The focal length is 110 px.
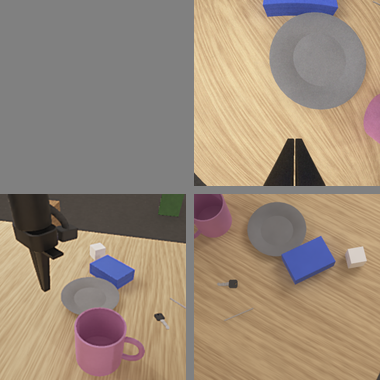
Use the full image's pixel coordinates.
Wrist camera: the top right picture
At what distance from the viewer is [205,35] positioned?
6.08 inches

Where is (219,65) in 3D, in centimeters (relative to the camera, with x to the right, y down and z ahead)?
(-11.4, -4.6, 15.9)

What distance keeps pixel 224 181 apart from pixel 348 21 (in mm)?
450

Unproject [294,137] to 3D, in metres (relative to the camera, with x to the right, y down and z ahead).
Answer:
(0.012, 0.070, 0.166)

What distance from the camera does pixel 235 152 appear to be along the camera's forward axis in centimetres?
17.6

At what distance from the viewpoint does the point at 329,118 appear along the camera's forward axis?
0.523 feet

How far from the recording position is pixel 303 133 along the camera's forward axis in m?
0.164

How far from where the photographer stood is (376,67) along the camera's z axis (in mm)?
145

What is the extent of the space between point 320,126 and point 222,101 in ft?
0.542

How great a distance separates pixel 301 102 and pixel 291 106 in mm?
21

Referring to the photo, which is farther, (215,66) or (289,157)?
(215,66)

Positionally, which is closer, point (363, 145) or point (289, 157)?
point (289, 157)

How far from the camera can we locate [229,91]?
16.3cm

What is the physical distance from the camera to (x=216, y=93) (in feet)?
0.542

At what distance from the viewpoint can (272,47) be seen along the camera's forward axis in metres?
0.138

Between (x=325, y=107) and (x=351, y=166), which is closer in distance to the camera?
(x=325, y=107)

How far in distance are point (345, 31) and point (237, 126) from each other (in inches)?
9.04
